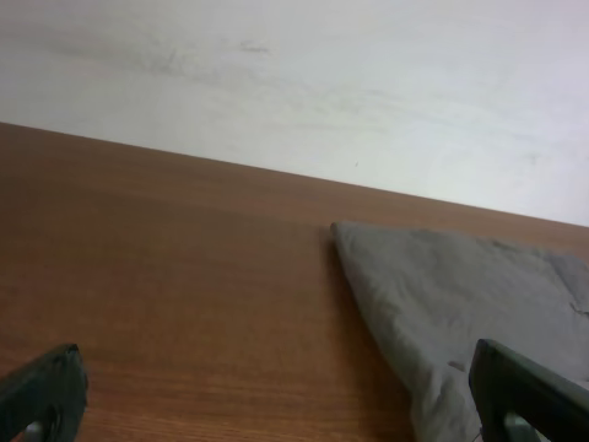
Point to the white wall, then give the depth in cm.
column 280, row 74, 56 cm

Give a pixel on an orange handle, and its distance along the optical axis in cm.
Not in view.

